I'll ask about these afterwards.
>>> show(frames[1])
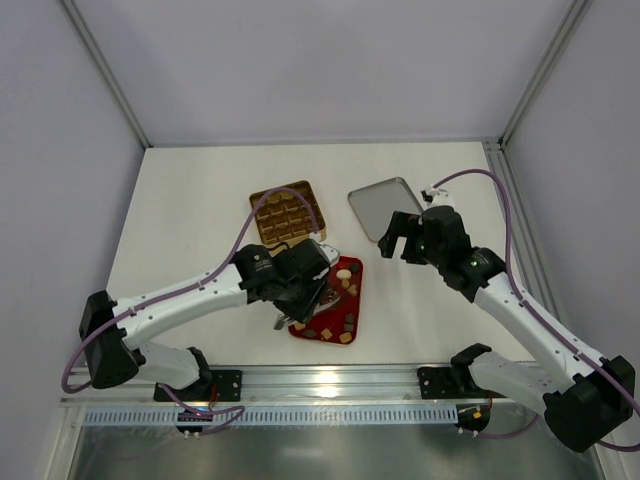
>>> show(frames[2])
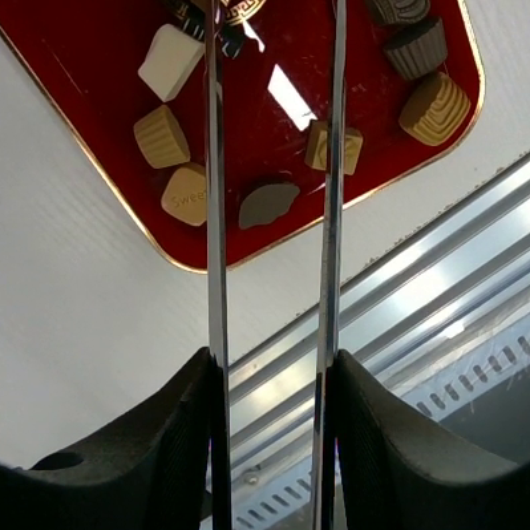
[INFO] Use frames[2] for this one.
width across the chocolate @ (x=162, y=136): 20 mm
